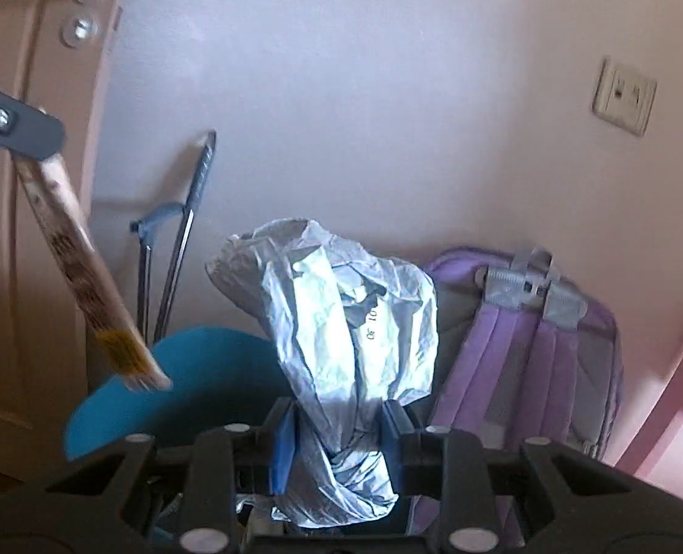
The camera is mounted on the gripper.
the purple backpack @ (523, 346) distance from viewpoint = 50 cm
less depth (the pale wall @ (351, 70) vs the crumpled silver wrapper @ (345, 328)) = The crumpled silver wrapper
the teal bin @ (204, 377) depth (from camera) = 40 cm
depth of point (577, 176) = 53 cm
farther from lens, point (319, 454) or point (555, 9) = Point (555, 9)
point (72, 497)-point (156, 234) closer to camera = Point (72, 497)
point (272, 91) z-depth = 57 cm
